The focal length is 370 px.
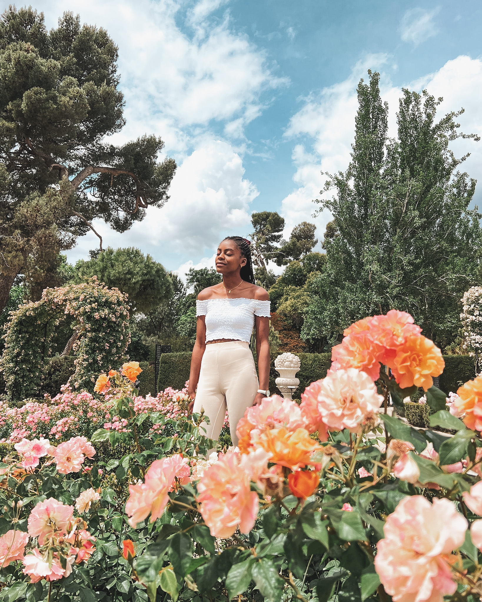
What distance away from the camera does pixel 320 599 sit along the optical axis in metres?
0.61

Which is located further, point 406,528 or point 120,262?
point 120,262

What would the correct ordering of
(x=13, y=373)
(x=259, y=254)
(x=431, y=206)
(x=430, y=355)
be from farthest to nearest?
(x=259, y=254), (x=431, y=206), (x=13, y=373), (x=430, y=355)

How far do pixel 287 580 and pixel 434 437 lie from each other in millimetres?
503

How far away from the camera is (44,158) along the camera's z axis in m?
13.2

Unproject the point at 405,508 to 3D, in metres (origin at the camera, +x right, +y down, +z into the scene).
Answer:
(0.19, 0.24, 0.42)

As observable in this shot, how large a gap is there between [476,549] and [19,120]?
1490 cm

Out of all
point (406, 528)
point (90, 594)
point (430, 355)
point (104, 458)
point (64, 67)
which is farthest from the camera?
point (64, 67)

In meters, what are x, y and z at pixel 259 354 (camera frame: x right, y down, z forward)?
(0.12, 0.34, 2.37)

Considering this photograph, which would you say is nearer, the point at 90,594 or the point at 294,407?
the point at 294,407

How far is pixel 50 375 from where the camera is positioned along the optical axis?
10.4m

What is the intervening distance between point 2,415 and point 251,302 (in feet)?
15.5

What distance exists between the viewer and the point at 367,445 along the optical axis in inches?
38.4

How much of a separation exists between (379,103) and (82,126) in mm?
10877

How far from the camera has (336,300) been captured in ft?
35.1

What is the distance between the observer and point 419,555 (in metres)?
0.41

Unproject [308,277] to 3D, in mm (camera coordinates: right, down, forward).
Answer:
(3736, -1333, 20719)

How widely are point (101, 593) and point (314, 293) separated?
53.4ft

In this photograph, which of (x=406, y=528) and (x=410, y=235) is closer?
(x=406, y=528)

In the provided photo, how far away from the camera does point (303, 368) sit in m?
10.4

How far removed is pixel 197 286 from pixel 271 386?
1321cm

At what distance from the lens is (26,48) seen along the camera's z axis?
12039 mm

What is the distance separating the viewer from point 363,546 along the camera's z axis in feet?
2.04
